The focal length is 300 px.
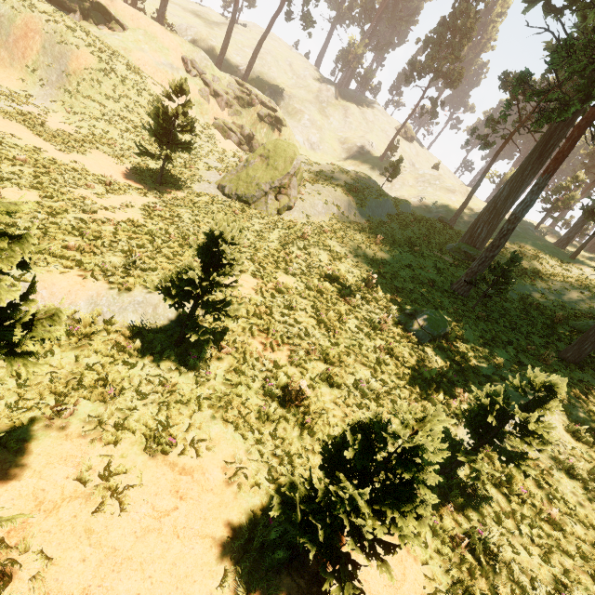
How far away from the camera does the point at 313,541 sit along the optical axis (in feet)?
12.0

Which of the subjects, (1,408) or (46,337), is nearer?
(46,337)

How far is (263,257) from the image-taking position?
1346 centimetres

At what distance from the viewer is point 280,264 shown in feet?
44.4

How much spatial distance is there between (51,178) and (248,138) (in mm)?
30867

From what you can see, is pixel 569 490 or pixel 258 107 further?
pixel 258 107

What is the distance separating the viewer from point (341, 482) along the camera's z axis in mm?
3852

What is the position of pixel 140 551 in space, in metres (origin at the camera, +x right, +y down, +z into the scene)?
(-2.26, 3.66, 4.29)

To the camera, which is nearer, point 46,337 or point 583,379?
point 46,337

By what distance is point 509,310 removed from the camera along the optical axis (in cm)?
1831

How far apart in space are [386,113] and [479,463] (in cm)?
8523

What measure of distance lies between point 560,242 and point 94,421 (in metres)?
45.1

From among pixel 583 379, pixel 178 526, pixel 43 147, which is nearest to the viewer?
pixel 178 526

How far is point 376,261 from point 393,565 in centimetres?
1481

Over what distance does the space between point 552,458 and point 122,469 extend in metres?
10.8

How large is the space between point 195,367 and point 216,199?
14524 millimetres

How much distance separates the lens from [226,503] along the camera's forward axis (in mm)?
5250

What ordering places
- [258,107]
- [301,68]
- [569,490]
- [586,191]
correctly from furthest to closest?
[301,68]
[586,191]
[258,107]
[569,490]

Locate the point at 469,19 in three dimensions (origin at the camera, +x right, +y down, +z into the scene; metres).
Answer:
(23.08, -37.14, 39.81)

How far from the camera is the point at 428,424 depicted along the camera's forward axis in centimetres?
347

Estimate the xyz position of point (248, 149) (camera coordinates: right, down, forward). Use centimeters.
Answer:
(-653, -1984, 3981)

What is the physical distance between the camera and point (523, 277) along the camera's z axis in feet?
78.0

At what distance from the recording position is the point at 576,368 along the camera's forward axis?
42.9 feet
